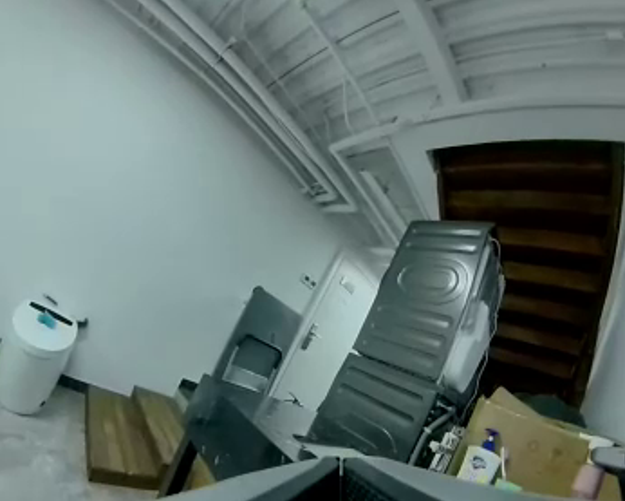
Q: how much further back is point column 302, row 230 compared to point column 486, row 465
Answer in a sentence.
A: Point column 302, row 230 sits 2.49 metres further back.
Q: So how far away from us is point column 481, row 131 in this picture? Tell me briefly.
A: Around 1.53 metres.
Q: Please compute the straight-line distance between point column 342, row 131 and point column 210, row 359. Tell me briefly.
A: ~2.32 metres
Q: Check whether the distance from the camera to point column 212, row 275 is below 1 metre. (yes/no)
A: no
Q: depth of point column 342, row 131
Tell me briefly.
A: About 2.46 metres from the camera.
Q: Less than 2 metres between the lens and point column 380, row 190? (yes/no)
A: no
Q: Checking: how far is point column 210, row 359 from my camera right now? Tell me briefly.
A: Somewhere near 2.21 metres.
